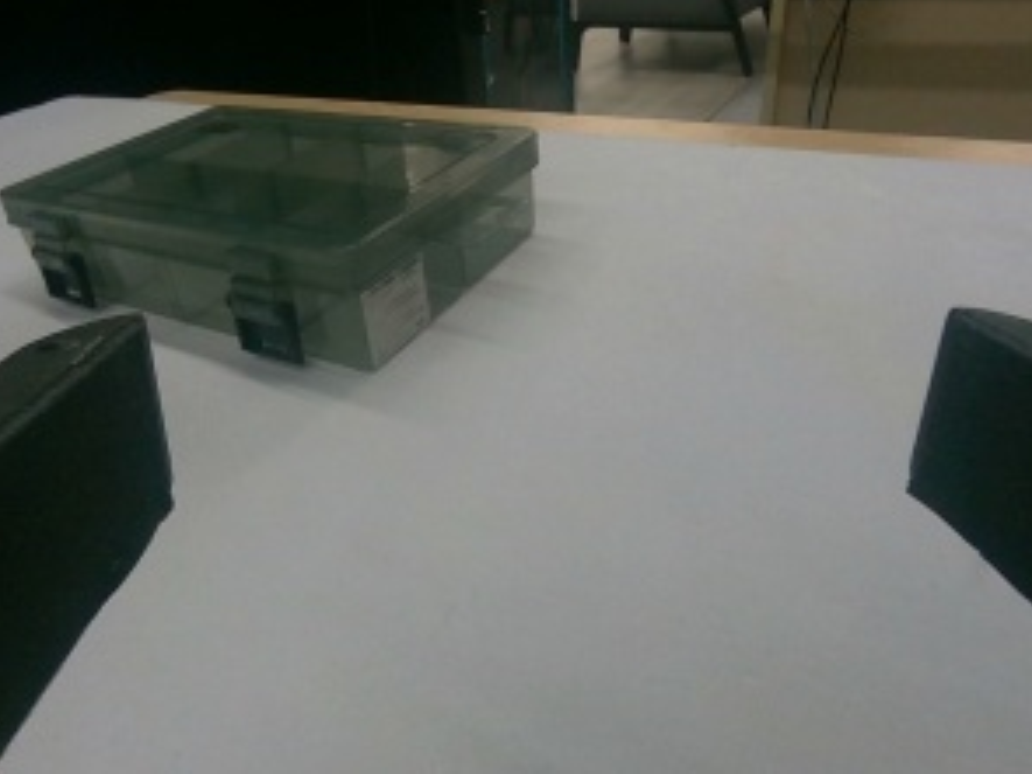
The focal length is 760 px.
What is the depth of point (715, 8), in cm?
318.0
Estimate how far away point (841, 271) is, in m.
0.293
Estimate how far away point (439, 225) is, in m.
0.271
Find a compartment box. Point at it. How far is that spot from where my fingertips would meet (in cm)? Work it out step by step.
Where the fingertips would meet: at (545, 398), depth ≈ 11.2 cm
Compartment box: at (292, 229), depth ≈ 25.9 cm
Forward = object depth − fingertip depth = 25.9 − 11.2 = 14.7 cm
Right of the fingertips ≈ -7.5 cm
Down from the fingertips ≈ -4.9 cm
Distance = √(forward² + right² + down²) = √(14.7² + (-7.5)² + (-4.9)²) = 17.2 cm
